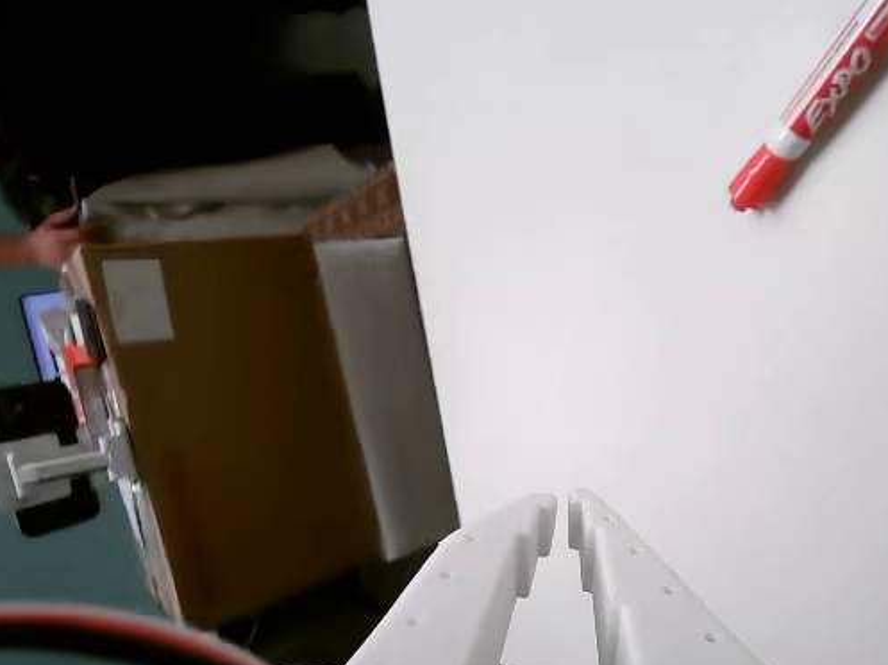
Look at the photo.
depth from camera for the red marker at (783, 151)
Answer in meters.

Around 0.245 meters.

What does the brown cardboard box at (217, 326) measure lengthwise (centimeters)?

Around 44.8 centimeters long.

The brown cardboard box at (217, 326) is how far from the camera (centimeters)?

It's roughly 74.1 centimeters from the lens.

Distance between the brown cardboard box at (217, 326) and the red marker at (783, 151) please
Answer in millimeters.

I get 686 millimeters.

